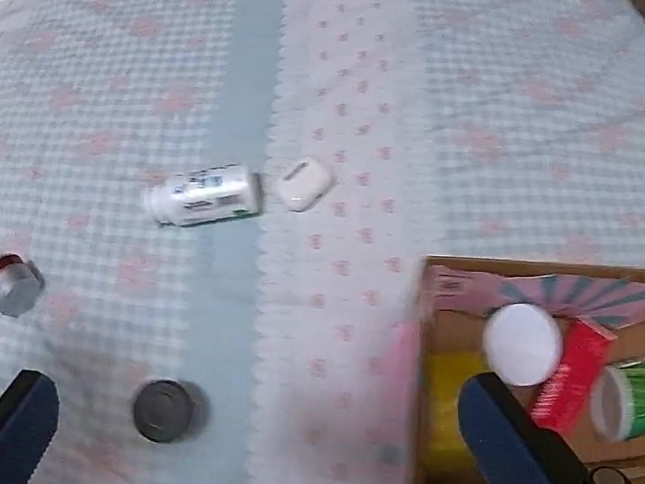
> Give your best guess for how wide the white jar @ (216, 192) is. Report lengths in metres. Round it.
0.05 metres
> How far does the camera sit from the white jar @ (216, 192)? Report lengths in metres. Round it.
0.42 metres
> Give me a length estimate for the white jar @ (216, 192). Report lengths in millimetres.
114 millimetres
